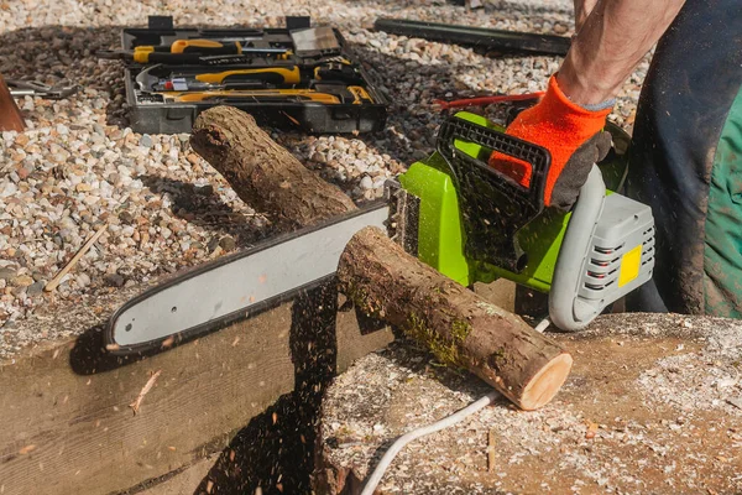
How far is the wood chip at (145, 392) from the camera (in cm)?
238.3
